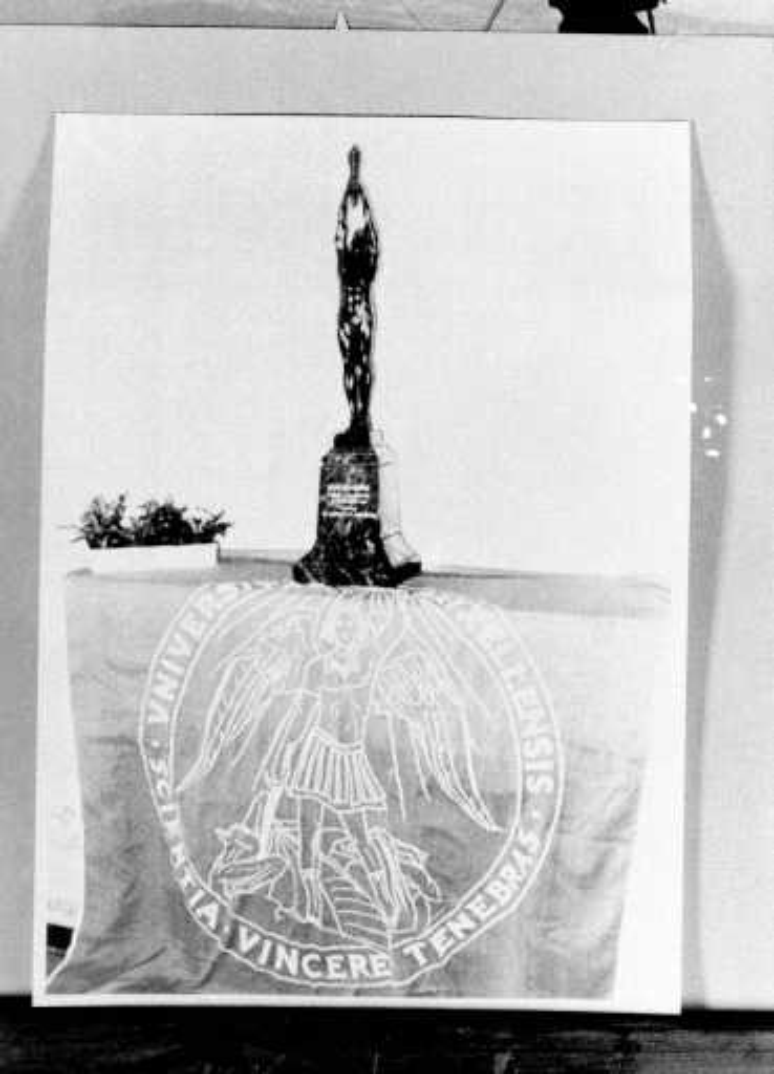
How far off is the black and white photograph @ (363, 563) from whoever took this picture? 433 millimeters
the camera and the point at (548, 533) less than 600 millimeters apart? yes
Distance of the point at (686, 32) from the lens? 437 millimeters
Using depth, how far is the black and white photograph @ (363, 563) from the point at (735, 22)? 179 millimeters
